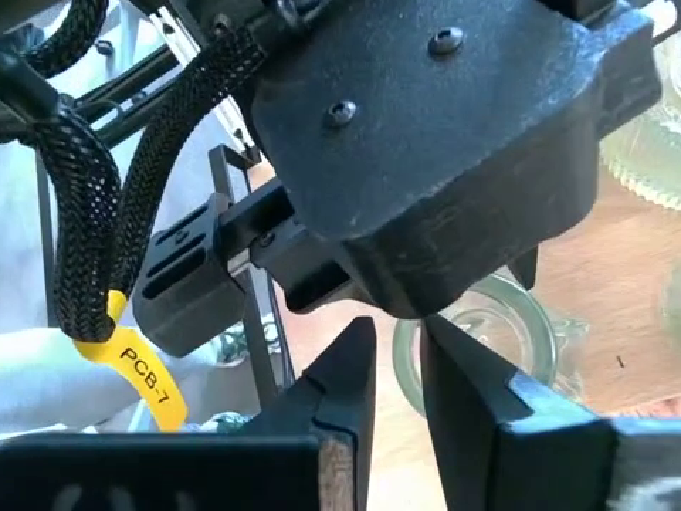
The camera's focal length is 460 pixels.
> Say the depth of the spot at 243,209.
~5.6 inches
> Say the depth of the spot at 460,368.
~2.9 inches
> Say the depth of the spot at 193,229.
~5.7 inches
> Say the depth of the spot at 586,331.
~8.1 inches
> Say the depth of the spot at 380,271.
~2.7 inches
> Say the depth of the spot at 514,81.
~2.5 inches
